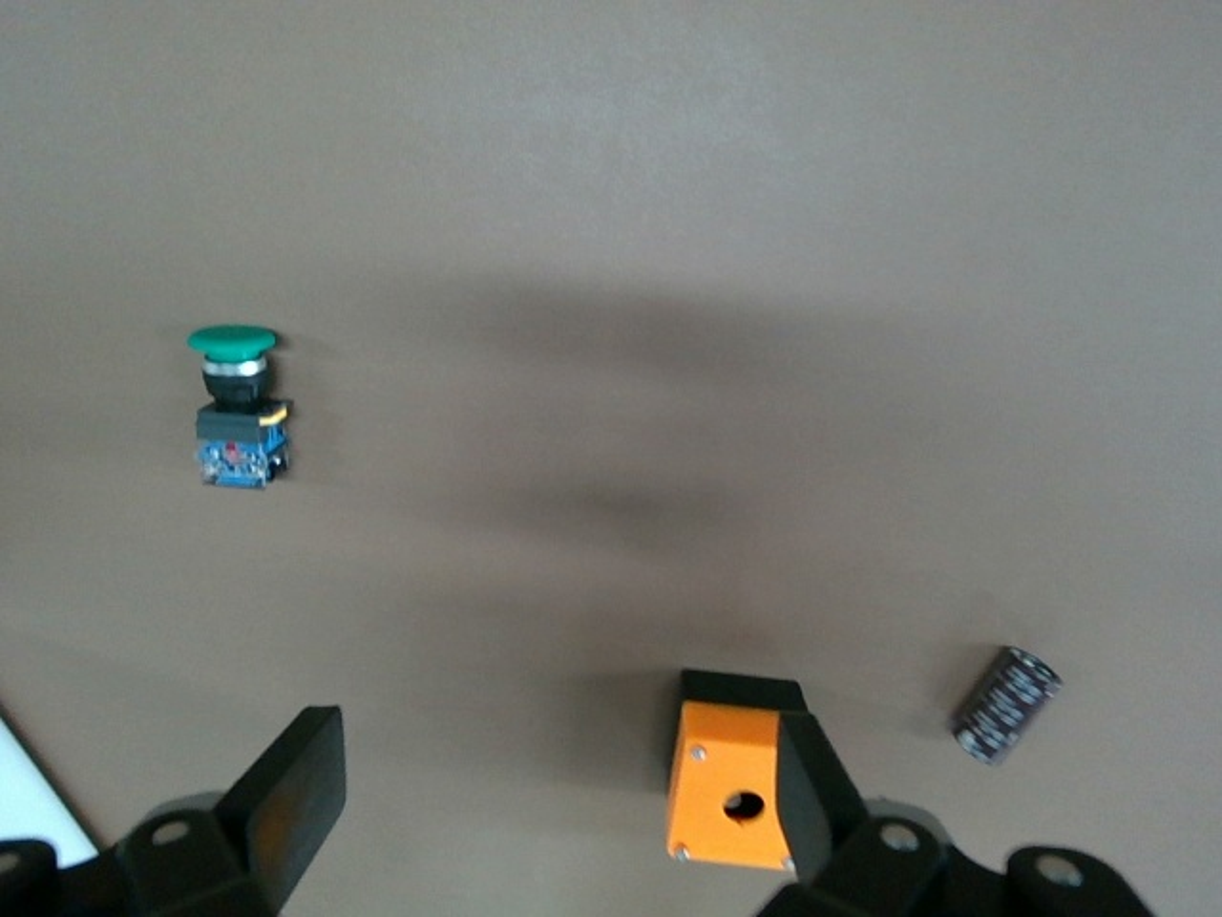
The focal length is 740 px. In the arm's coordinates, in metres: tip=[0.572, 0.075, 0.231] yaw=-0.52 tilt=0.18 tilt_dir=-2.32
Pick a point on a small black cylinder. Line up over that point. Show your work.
Small black cylinder: at (1005, 703)
Where the gripper would land: (609, 445)
Gap right in the picture ≈ 0.220 m
Gap up in the picture ≈ -0.144 m
Picture right, in the arm's axes = (cos(yaw), sin(yaw)) = (cos(-0.52), sin(-0.52)) = (0.868, -0.497)
Picture up, in the arm's axes = (-sin(yaw), cos(yaw)) = (0.497, 0.868)
Move = gap right × picture right + gap up × picture up = 0.220 × (0.868, -0.497) + (-0.144) × (0.497, 0.868) = (0.119, -0.234) m
New position = tip + move = (0.572, 0.075) + (0.119, -0.234) = (0.691, -0.159) m
Distance to move = √(0.119² + (-0.234)²) = 0.263 m
Already lined up (within 0.02 m)? 0.263 ≥ 0.02, so no
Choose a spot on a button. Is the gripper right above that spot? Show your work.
Button: at (239, 405)
Where the gripper would land: (609, 445)
Gap right in the picture ≈ -0.184 m
Gap up in the picture ≈ 0.026 m
Picture right, in the arm's axes = (cos(yaw), sin(yaw)) = (cos(-0.52), sin(-0.52)) = (0.868, -0.497)
Picture up, in the arm's axes = (-sin(yaw), cos(yaw)) = (0.497, 0.868)
Move = gap right × picture right + gap up × picture up = -0.184 × (0.868, -0.497) + 0.026 × (0.497, 0.868) = (-0.147, 0.114) m
New position = tip + move = (0.572, 0.075) + (-0.147, 0.114) = (0.425, 0.189) m
Distance to move = √((-0.147)² + 0.114²) = 0.186 m
Lined up (within 0.02 m)? 0.186 ≥ 0.02, so no
